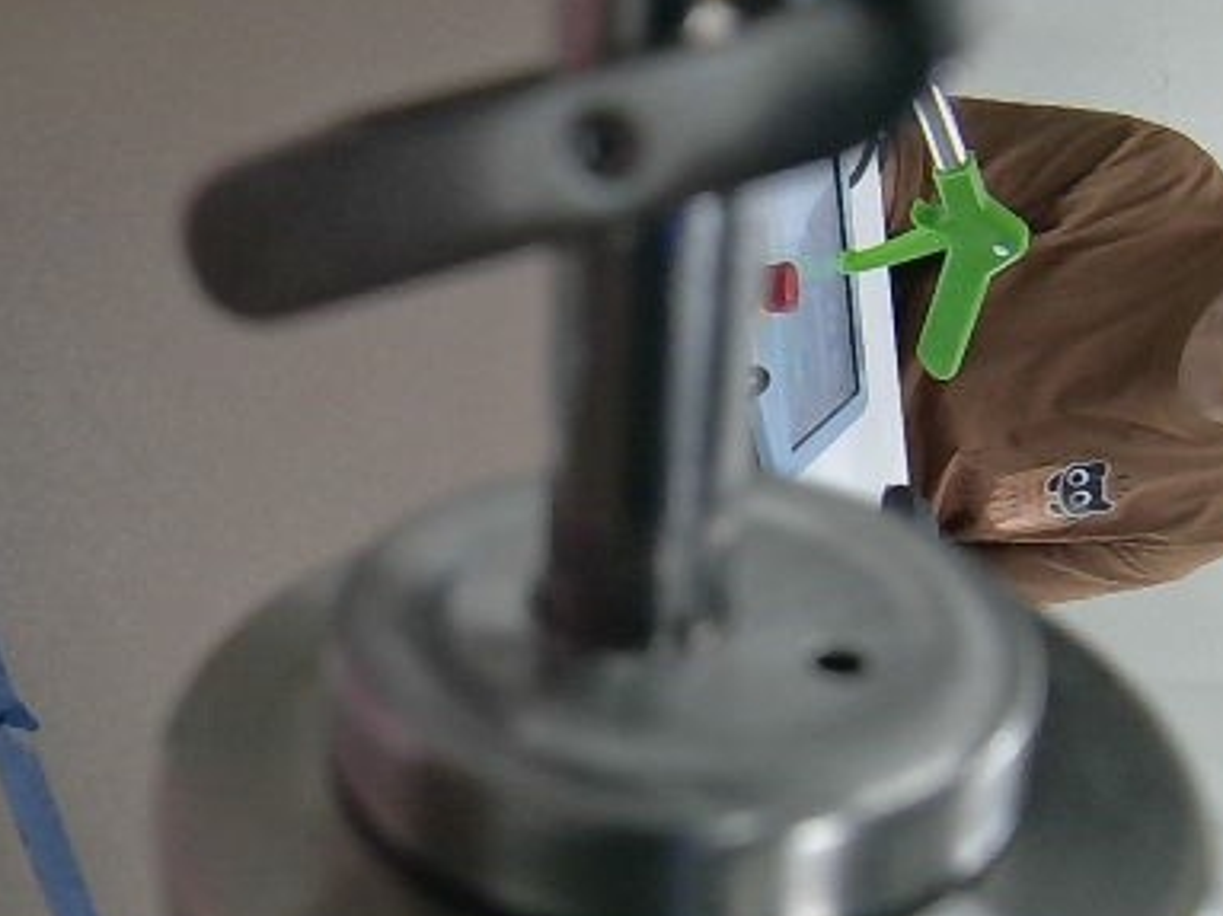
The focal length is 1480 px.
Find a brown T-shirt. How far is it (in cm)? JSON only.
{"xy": [1068, 461], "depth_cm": 140.9}
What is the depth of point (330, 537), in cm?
36.7
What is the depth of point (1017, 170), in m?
1.34
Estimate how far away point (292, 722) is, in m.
0.14
